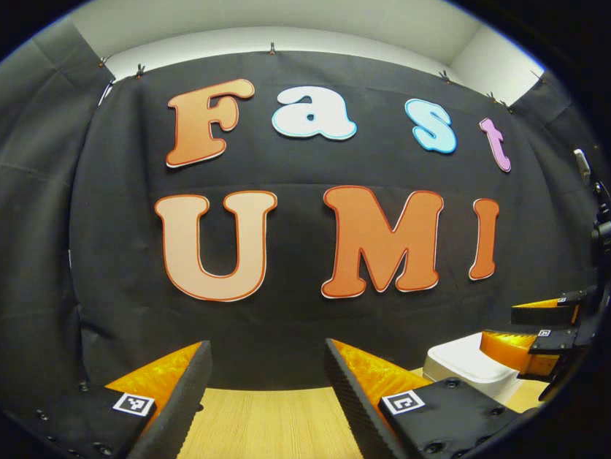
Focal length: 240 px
distance pixel (272,319) to pixel (144,291) (m): 0.265
distance pixel (247,142) to pixel (451,331) (m): 0.695
distance pixel (444,221) to pixel (347,226) (m): 0.250
pixel (451,331) depth (from camera) (m): 0.459
